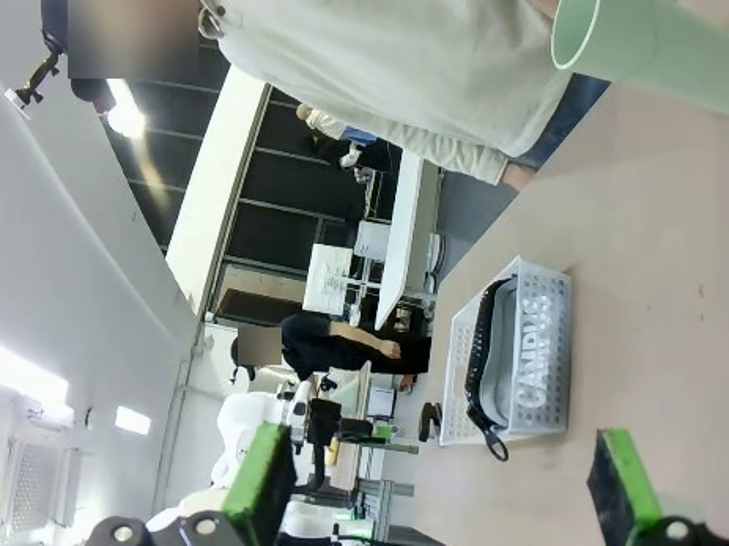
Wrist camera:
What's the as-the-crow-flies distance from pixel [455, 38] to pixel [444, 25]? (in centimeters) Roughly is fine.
About 2 centimeters
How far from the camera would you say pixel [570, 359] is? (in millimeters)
About 576 millimeters
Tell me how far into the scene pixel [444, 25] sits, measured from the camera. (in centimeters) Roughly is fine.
About 71 centimeters
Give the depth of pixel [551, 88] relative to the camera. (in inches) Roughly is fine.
About 30 inches
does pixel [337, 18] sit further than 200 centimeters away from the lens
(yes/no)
No
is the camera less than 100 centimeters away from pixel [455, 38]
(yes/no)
Yes
